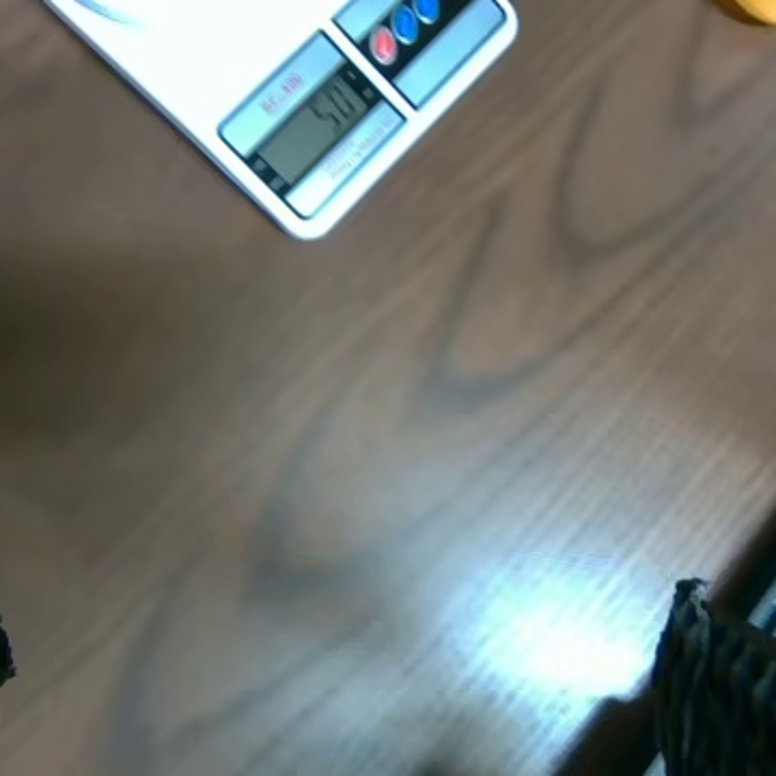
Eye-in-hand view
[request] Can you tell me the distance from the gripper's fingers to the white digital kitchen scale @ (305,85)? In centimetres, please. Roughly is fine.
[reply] 27 centimetres away.
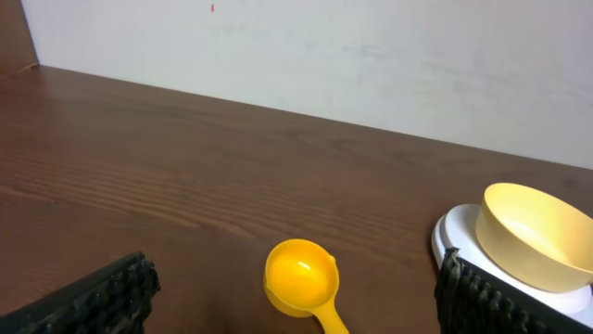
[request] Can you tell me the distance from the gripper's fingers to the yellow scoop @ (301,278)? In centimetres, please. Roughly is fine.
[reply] 20 centimetres away.
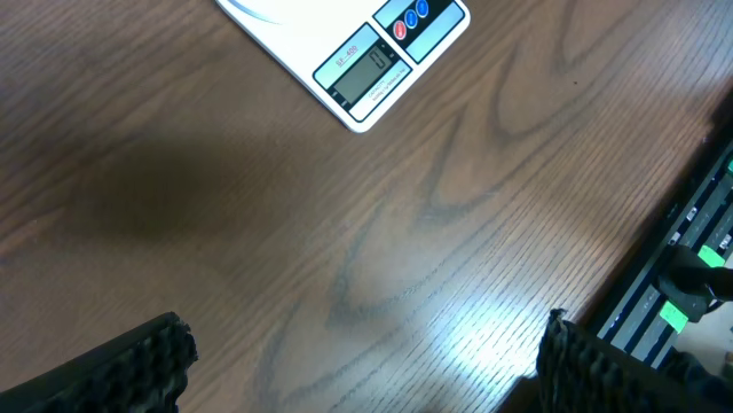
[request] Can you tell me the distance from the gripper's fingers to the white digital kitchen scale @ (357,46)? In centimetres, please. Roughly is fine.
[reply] 27 centimetres away.
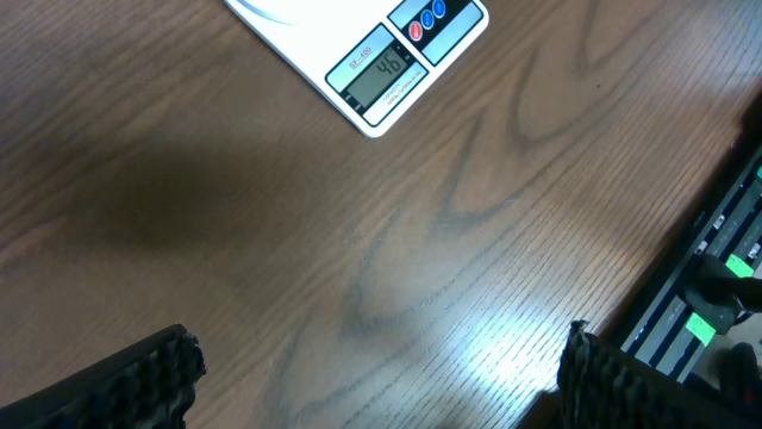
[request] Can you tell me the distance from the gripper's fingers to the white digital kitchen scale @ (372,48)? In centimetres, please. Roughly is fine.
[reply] 27 centimetres away.
